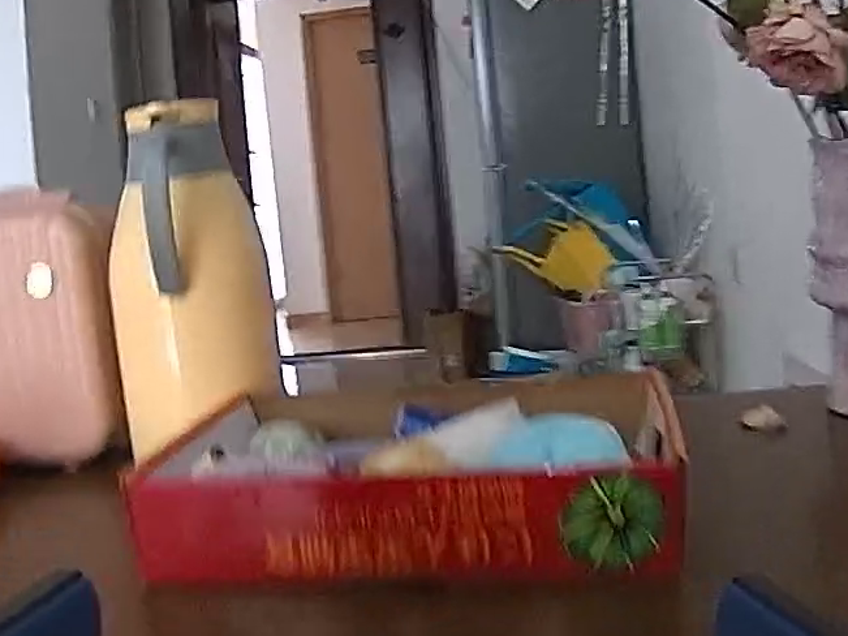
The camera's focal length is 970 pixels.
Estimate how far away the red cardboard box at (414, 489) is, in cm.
56.3
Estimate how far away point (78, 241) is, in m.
0.811
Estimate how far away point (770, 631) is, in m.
0.121
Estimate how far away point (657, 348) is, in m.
2.282
